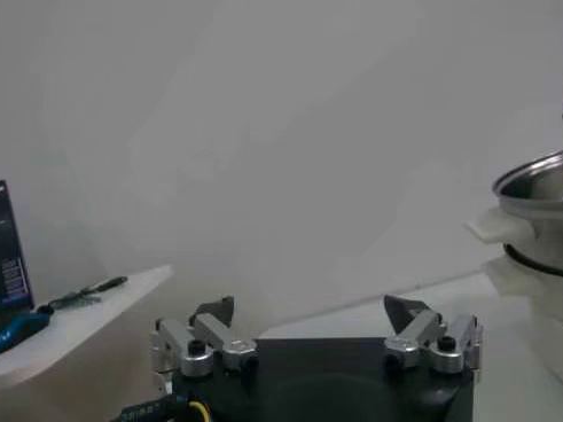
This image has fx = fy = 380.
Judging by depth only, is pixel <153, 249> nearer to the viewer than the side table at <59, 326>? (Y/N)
N

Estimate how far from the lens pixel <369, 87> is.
Around 69.6 cm.

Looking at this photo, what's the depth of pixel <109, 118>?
Roughly 79.0 cm from the viewpoint.

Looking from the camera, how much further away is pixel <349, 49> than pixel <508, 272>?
30.3 cm.

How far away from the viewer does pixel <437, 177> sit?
I'd say 70.3 cm.

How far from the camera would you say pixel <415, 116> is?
Somewhere near 69.2 cm.

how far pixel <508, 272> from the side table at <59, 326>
About 57.6 cm apart.

